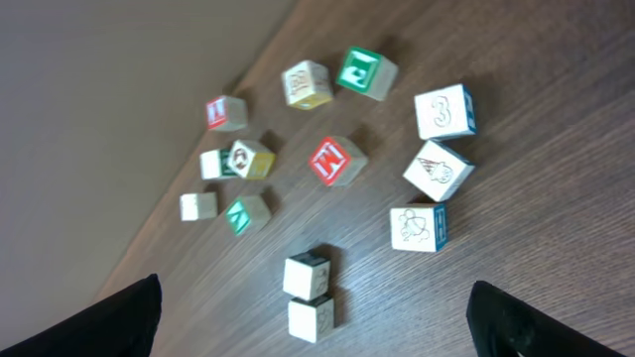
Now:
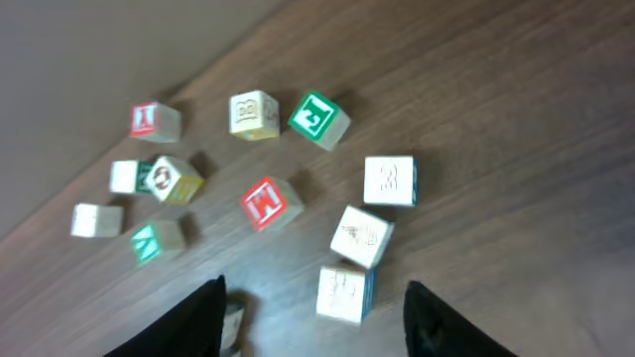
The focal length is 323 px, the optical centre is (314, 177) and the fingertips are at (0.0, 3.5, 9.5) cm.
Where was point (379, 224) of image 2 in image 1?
[448, 155]
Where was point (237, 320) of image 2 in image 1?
[325, 272]
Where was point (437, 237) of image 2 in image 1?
[504, 160]
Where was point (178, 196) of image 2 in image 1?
[256, 173]
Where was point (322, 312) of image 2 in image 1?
[398, 248]
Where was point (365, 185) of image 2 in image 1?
[419, 123]
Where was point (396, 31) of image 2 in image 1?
out of view
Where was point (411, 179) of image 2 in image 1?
[464, 107]
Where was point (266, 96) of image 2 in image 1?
[314, 64]
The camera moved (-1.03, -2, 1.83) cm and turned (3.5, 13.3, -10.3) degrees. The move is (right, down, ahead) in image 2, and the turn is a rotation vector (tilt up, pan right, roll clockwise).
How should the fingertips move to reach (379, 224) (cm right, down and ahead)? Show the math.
In image 1: (448, 155)
Lens distortion: small
Corrected for the turn = (448, 155) rotated by (-3.5, -13.3, 10.3) degrees = (367, 192)
Disparity in y = 192 - 224 = -32 px
Pixels from centre = 192 - 177 = 15 px
Depth = (focal length · move down - pixels from centre · move ahead) / disparity = (323 · (-2) - 15 · 1.83) / (-32) = (-646 - 27.45) / (-32) = -673.45 / (-32) = 21.0 cm
Right of the camera = (x - centre x) · depth / focal length = (379 - 314) · 21.0 / 323 = 4.2 cm
Down from the camera = (y - centre y) · depth / focal length = (224 - 177) · 21.0 / 323 = 3.1 cm
Offset = (right, down, depth) - fingertips = (4.2, 3.1, 21.0) - (0.0, 3.5, 9.5) = (4.2, -0.4, 11.5) cm
Would the fingertips close on that exact spot? no
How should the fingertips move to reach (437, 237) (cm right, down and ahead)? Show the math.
In image 1: (504, 160)
Lens distortion: small
Corrected for the turn = (504, 160) rotated by (-3.5, -13.3, 10.3) degrees = (413, 205)
Disparity in y = 205 - 237 = -32 px
Pixels from centre = 205 - 177 = 28 px
Depth = (focal length · move down - pixels from centre · move ahead) / disparity = (323 · (-2) - 28 · 1.83) / (-32) = (-646 - 51.24) / (-32) = -697.24 / (-32) = 21.8 cm
Right of the camera = (x - centre x) · depth / focal length = (437 - 314) · 21.8 / 323 = 8.3 cm
Down from the camera = (y - centre y) · depth / focal length = (237 - 177) · 21.8 / 323 = 4.0 cm
Offset = (right, down, depth) - fingertips = (8.3, 4.0, 21.8) - (0.0, 3.5, 9.5) = (8.3, 0.5, 12.3) cm
Would the fingertips close on that exact spot? no
